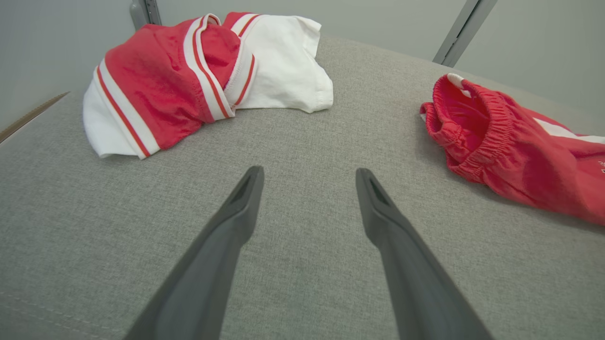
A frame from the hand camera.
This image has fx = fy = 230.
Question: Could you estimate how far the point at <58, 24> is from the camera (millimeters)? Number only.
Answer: 458

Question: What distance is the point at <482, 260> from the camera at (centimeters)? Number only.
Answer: 18

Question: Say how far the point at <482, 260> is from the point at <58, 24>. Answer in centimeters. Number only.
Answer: 82

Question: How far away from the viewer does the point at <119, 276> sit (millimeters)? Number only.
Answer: 143

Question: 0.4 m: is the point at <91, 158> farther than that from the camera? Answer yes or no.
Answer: no

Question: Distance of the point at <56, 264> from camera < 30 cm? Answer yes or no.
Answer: yes

